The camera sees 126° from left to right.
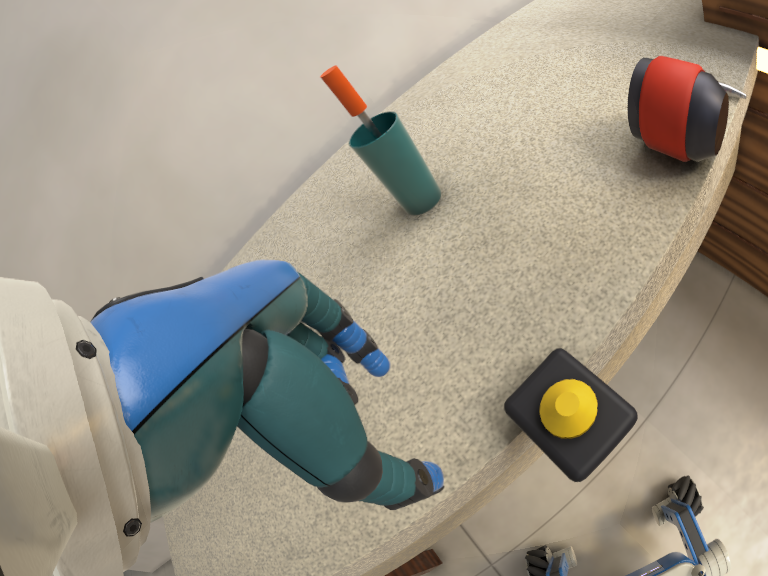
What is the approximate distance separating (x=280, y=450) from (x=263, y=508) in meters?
0.359

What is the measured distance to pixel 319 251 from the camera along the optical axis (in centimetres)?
54.2

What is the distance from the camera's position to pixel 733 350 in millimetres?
645

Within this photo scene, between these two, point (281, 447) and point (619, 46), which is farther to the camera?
point (619, 46)

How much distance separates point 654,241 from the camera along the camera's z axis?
10.30 inches

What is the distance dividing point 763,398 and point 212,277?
124.0 centimetres

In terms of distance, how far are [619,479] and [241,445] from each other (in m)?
0.930

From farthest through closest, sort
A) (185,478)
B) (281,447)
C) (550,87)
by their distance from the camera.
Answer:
(550,87)
(281,447)
(185,478)

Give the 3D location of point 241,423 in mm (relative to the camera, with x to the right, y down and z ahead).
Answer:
(-36, 34, 78)

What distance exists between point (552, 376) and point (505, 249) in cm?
17.0

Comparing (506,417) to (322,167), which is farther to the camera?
(322,167)

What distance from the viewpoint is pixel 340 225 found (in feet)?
1.801

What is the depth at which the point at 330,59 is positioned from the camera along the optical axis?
649mm

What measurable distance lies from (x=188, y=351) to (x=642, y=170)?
433 mm

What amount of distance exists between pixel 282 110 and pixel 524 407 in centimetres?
71.8

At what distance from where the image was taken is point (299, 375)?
8.2cm

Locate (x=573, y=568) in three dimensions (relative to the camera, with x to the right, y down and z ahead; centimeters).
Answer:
(50.8, 75.3, 62.1)

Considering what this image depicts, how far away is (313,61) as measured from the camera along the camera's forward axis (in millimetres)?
635

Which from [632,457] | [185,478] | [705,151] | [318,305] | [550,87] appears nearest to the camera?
[185,478]

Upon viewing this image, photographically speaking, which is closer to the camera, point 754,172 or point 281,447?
point 281,447

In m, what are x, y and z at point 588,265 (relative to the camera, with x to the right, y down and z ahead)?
(0.195, -0.021, 0.293)

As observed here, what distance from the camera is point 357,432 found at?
9.2 cm

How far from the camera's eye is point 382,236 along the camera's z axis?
477 mm
